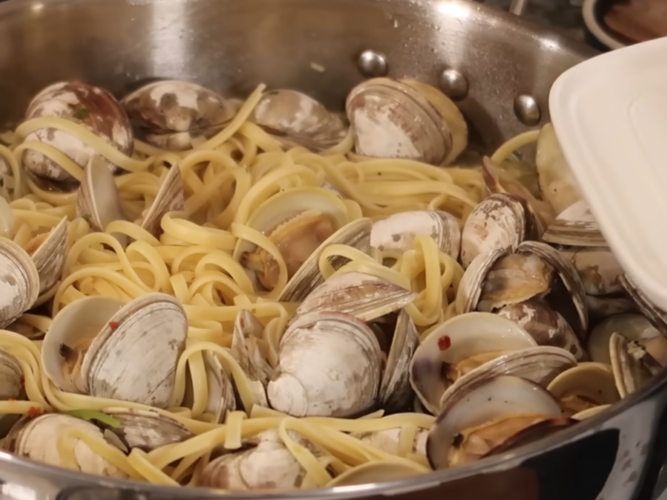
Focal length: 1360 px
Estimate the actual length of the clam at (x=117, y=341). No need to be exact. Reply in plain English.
I'd say 52 mm.

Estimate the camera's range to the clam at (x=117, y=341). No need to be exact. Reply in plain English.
Its depth is about 486 mm.

